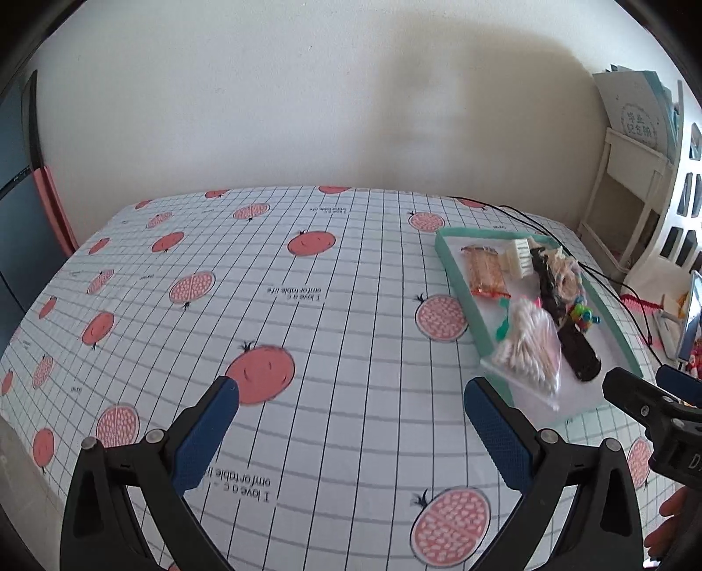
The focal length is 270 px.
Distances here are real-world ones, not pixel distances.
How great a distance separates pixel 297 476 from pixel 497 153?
67.3cm

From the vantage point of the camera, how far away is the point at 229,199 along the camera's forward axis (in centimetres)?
53.2

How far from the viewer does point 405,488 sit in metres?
0.17

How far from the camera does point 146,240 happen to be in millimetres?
432

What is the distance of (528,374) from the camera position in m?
0.18

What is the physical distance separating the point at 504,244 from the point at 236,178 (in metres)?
0.65

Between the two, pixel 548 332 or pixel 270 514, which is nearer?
pixel 270 514

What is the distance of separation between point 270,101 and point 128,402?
0.63m

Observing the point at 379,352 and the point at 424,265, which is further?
the point at 424,265

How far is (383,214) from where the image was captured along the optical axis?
1.486 ft

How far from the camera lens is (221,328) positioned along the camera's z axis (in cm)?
27.9

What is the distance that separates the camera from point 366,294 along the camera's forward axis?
0.32 meters

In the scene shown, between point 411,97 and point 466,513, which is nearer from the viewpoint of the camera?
point 466,513

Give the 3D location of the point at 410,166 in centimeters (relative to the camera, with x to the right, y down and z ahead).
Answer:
(13.8, -30.8, 54.6)

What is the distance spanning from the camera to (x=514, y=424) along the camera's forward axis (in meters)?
0.07

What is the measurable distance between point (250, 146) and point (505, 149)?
0.61 m

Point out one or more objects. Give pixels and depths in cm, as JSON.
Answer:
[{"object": "plain cream wall", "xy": [307, 110], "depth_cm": 48.5}]

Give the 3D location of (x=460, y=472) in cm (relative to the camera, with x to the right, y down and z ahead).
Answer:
(8.9, 13.7, 17.2)
